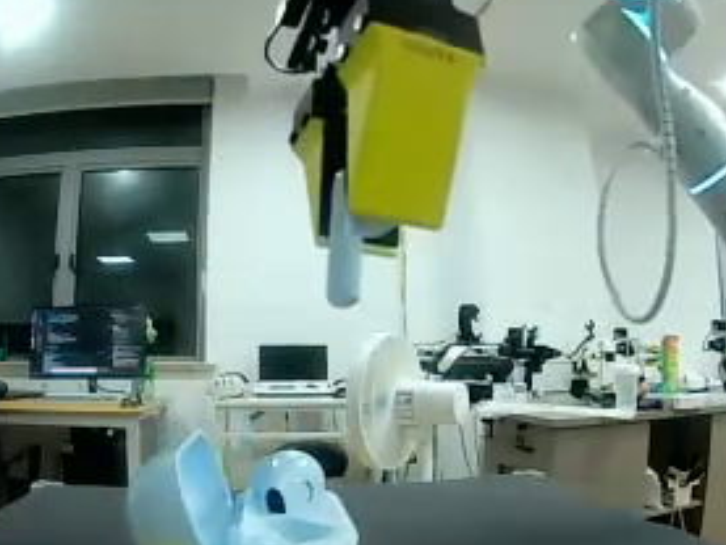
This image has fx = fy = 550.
Input: Compute the norm of the vector from point column 433, row 53 to point column 546, row 116.
Options: 152cm | 104cm | 321cm | 221cm
Output: 321cm
Input: Compute the norm of the vector from point column 423, row 535 to point column 339, row 344.
Options: 475cm | 2124cm | 225cm | 1005cm
Output: 225cm
Input: Compute the norm of the vector from point column 659, row 179 to point column 677, row 514.
Options: 233cm | 131cm
Output: 233cm
Input: checking depth order, point column 423, row 535 or point column 339, row 344 nearer the camera?
Options: point column 339, row 344 | point column 423, row 535
Output: point column 423, row 535
Input: Give the depth of point column 659, row 179 relative to the camera.
Options: 504cm | 316cm
Output: 316cm
Input: Please report the distance between the lens and point column 61, row 362.
Options: 412cm | 205cm | 102cm
Output: 205cm
